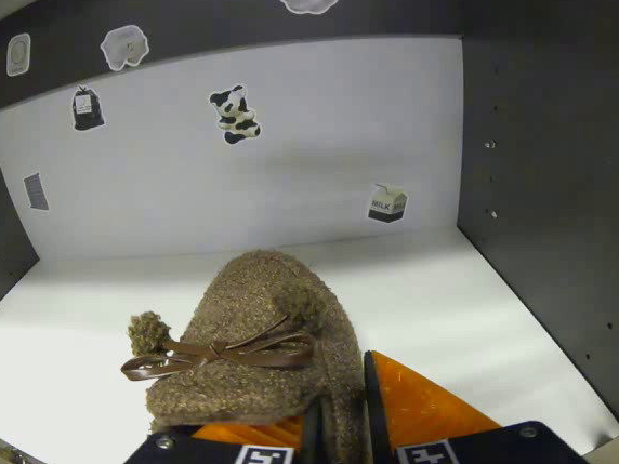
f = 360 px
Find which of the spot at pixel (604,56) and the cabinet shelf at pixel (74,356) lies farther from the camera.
the cabinet shelf at pixel (74,356)
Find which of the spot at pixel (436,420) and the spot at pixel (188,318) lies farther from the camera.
the spot at pixel (188,318)
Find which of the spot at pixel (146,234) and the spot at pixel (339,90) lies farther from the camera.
the spot at pixel (146,234)
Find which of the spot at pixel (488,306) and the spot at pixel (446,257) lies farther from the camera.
the spot at pixel (446,257)
